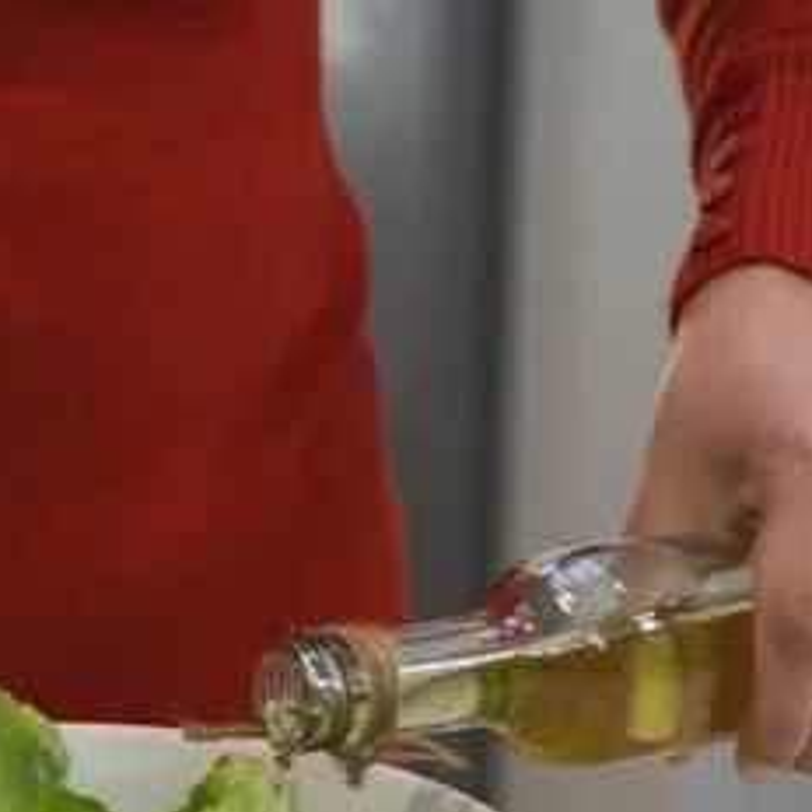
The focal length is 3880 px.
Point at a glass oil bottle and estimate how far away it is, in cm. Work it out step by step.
Position in the image: (540, 663)
Endpoints: (257, 708), (750, 628)
Apparent span = sqrt((750 - 257)^2 + (708 - 628)^2) = 499 px
Real span: about 11.9 cm
Distance = focal length * real span / apparent span = 3880 * 11.9 / 499 = 92.5 cm
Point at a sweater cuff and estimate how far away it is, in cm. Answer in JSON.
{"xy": [803, 176], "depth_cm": 103.8}
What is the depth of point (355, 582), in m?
1.145
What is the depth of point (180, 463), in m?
1.086
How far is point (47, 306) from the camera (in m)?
1.059
